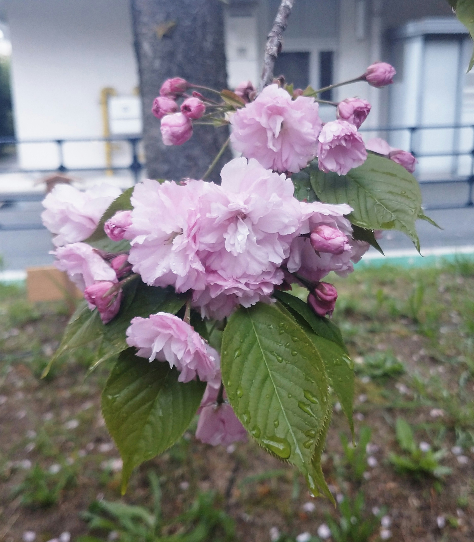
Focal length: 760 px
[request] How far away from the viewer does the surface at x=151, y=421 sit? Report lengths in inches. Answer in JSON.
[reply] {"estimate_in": 15.0}
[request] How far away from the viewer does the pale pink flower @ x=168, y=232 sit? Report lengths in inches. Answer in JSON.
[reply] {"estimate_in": 14.1}
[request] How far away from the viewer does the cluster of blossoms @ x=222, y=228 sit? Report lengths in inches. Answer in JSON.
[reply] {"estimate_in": 14.2}
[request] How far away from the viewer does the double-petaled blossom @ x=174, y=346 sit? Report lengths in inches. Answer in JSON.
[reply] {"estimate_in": 14.2}
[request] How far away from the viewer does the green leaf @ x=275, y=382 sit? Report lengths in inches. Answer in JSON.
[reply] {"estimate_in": 14.1}
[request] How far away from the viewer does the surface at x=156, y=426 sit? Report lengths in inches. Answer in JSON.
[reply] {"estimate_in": 15.0}
